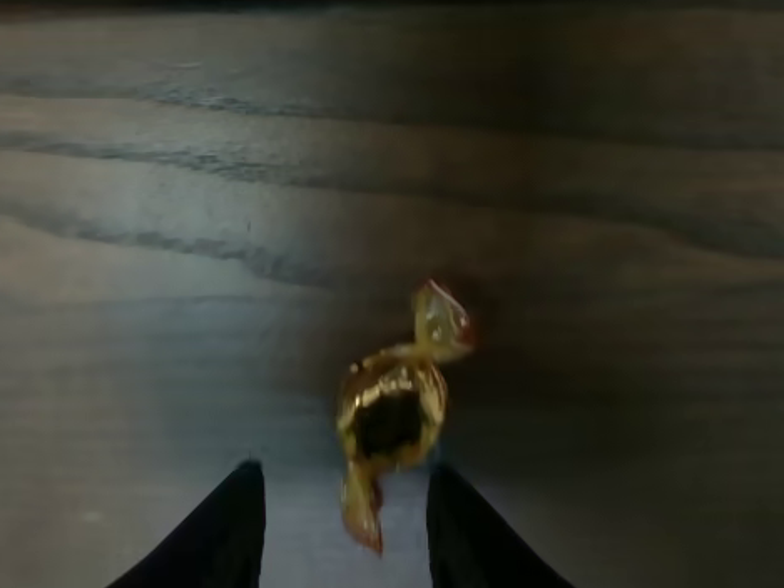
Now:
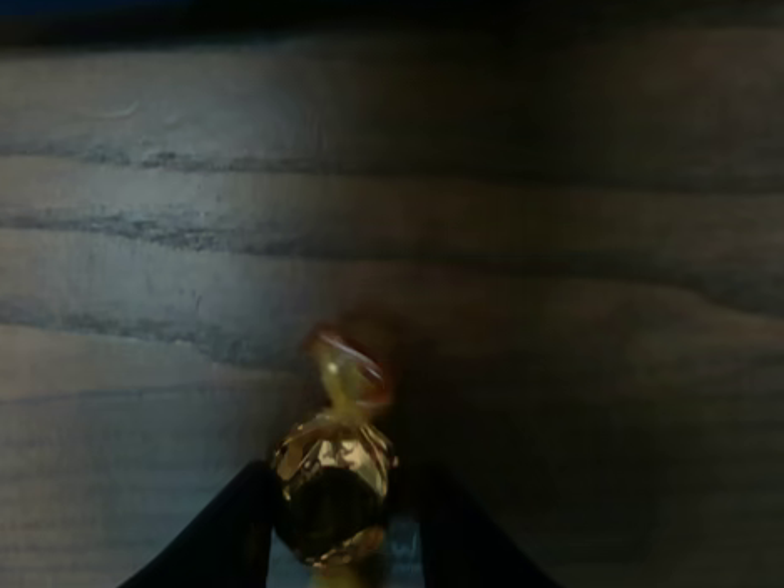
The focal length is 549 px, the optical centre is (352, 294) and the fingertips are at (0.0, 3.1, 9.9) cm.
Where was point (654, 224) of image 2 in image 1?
[631, 172]
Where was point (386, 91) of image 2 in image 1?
[415, 52]
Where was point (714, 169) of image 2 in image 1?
[682, 127]
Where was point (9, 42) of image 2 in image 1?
[104, 2]
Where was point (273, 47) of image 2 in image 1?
[322, 12]
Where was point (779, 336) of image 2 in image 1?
[732, 271]
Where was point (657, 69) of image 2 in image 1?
[635, 41]
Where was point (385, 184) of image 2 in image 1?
[411, 132]
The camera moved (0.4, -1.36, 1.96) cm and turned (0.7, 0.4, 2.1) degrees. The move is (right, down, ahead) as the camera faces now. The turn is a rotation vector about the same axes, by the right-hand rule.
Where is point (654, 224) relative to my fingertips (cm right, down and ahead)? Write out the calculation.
Match in image 1: (631, 172)
Lens distortion: small
Without the rotation = (631, 172) rotated by (-0.7, -0.4, -2.1) degrees = (621, 169)
Disparity in y = 169 - 224 = -55 px
Pixels from centre = 169 - 294 = -125 px
Depth = (focal length * move down - pixels from centre * move ahead) / disparity = (549 * (-1.36) - (-125) * 1.96) / (-55) = (-746.64 - (-245)) / (-55) = -501.64 / (-55) = 9.1 cm
Right of the camera = (x - centre x) * depth / focal length = (654 - 352) * 9.1 / 549 = 5.0 cm
Down from the camera = (y - centre y) * depth / focal length = (224 - 294) * 9.1 / 549 = -1.2 cm
Offset = (right, down, depth) - fingertips = (5.0, -1.2, 9.1) - (0.0, 3.1, 9.9) = (5.0, -4.3, -0.8) cm
Between the fingers? no
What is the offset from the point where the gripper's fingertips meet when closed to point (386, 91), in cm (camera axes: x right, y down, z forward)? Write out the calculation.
Match in image 1: (415, 52)
Lens distortion: small
Without the rotation = (415, 52) rotated by (-0.7, -0.4, -2.1) degrees = (402, 58)
Disparity in y = 58 - 91 = -33 px
Pixels from centre = 58 - 294 = -236 px
Depth = (focal length * move down - pixels from centre * move ahead) / disparity = (549 * (-1.36) - (-236) * 1.96) / (-33) = (-746.64 - (-462.56)) / (-33) = -284.08 / (-33) = 8.6 cm
Right of the camera = (x - centre x) * depth / focal length = (386 - 352) * 8.6 / 549 = 0.5 cm
Down from the camera = (y - centre y) * depth / focal length = (91 - 294) * 8.6 / 549 = -3.2 cm
Offset = (right, down, depth) - fingertips = (0.5, -3.2, 8.6) - (0.0, 3.1, 9.9) = (0.5, -6.3, -1.3) cm
Between the fingers? no
